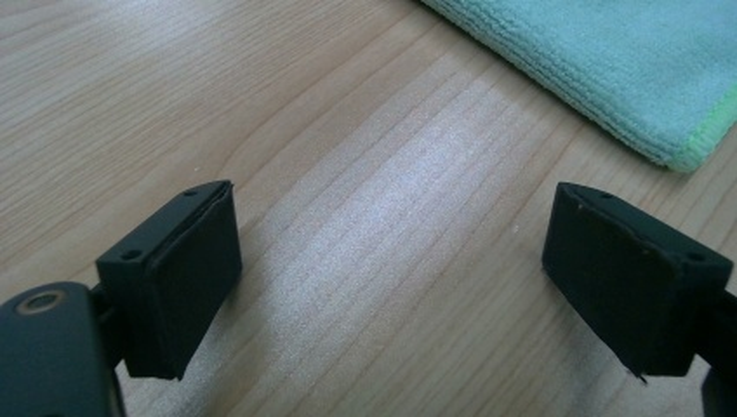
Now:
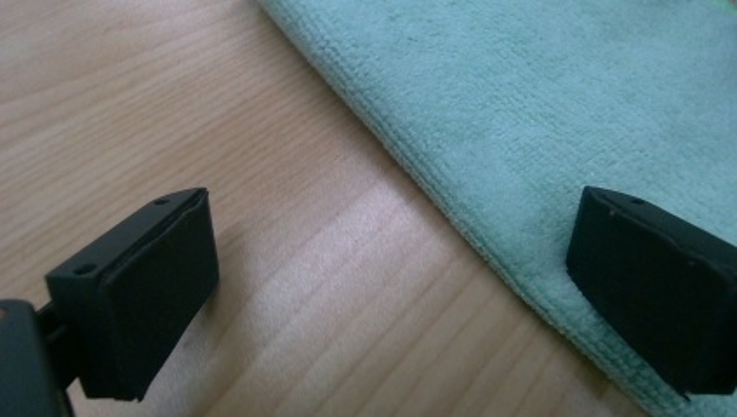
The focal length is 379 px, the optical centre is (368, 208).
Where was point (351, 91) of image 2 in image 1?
out of view
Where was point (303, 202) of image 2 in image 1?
[290, 73]
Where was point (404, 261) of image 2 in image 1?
[373, 111]
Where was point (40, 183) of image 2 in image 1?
[72, 63]
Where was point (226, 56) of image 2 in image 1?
out of view
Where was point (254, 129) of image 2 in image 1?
[249, 23]
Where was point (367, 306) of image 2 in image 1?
[343, 142]
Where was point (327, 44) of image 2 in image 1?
out of view
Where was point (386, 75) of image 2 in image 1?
out of view
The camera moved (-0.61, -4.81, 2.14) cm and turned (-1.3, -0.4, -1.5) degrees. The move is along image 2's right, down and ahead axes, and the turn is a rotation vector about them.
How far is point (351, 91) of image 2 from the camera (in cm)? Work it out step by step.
Match in image 1: out of view, so can't triangulate
Depth ≈ 10.2 cm
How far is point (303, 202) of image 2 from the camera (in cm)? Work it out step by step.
Match in image 1: (290, 73)
Lens distortion: small
Corrected for the turn = (290, 73) rotated by (1.3, 0.4, 1.5) degrees = (296, 61)
Disparity in y = 61 - 202 = -141 px
Pixels from centre = 61 - 208 = -147 px
Depth = (focal length · move down - pixels from centre · move ahead) / disparity = (379 · (-4.81) - (-147) · 2.14) / (-141) = (-1822.99 - (-314.58)) / (-141) = -1508.41 / (-141) = 10.7 cm
